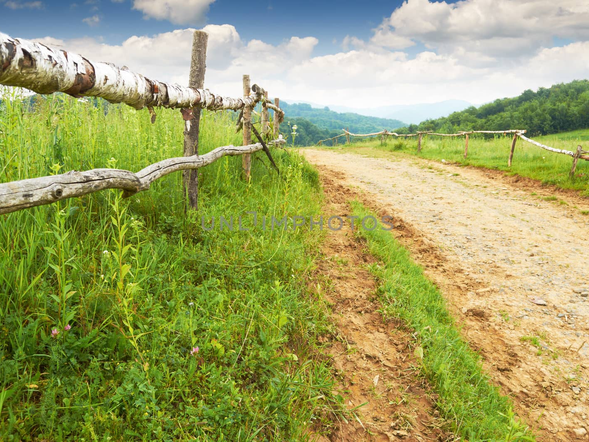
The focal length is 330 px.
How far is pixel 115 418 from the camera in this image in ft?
5.27

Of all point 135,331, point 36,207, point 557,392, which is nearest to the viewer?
point 135,331

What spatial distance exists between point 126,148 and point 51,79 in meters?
2.50

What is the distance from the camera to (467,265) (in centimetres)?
481

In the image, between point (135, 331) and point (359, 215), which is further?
point (359, 215)

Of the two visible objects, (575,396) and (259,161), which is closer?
(575,396)

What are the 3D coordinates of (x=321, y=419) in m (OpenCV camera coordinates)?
(0.18, 1.31, 2.18)

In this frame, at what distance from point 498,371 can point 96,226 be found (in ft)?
12.8

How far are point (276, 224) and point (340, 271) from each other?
102cm

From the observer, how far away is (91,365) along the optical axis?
1.83 m

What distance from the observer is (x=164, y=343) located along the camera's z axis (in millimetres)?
2121

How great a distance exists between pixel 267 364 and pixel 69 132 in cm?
319

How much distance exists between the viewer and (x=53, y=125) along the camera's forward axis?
3.41 m

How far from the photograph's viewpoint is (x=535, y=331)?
11.6 feet

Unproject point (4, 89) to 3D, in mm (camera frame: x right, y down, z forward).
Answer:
(-2338, -1065, 2664)

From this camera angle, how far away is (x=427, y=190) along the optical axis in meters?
8.52

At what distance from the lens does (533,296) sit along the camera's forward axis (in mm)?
4101

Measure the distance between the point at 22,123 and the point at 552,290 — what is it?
19.7 feet

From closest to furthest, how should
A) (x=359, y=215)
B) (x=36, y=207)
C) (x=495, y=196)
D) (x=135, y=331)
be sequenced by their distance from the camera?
(x=135, y=331), (x=36, y=207), (x=359, y=215), (x=495, y=196)

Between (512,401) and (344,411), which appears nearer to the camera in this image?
(344,411)

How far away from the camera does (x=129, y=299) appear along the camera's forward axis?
1.94 meters

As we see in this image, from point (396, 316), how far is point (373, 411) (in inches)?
45.9

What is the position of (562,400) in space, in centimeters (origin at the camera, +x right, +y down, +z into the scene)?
(230, 154, 281)
